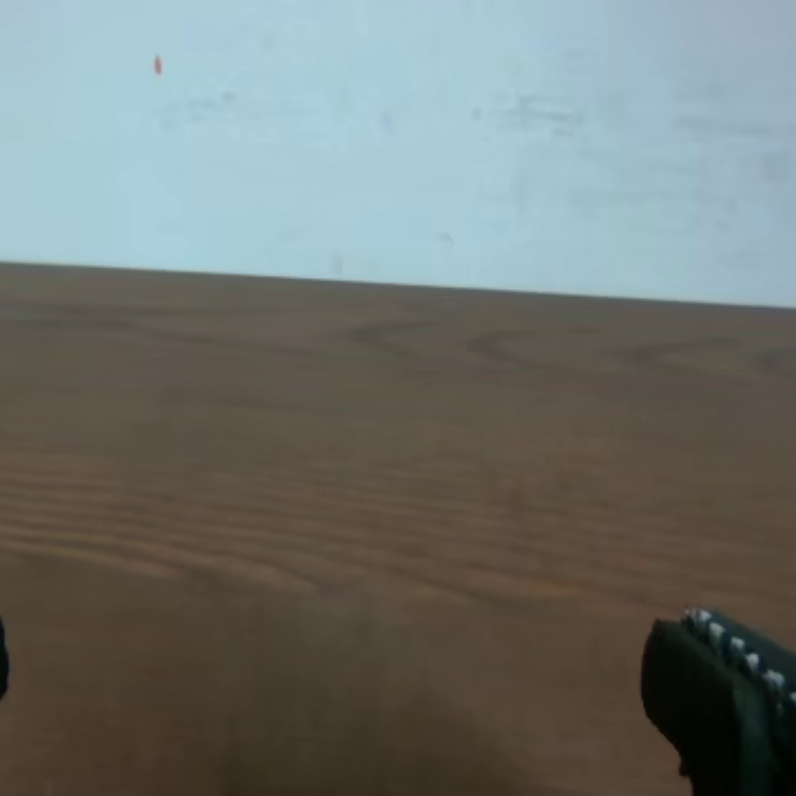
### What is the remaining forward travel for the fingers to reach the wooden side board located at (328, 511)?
roughly 23.3 cm

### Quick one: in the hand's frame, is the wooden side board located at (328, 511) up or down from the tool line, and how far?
14.1 cm down

